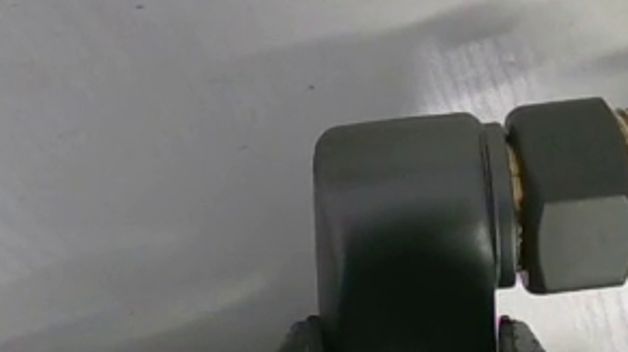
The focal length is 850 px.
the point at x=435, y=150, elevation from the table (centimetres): 3.1
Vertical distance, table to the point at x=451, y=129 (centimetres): 2.7
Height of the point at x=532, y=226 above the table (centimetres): 4.2
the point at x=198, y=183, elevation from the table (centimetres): 0.0
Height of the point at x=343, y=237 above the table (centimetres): 3.7
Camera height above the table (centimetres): 11.9
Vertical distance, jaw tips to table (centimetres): 3.1
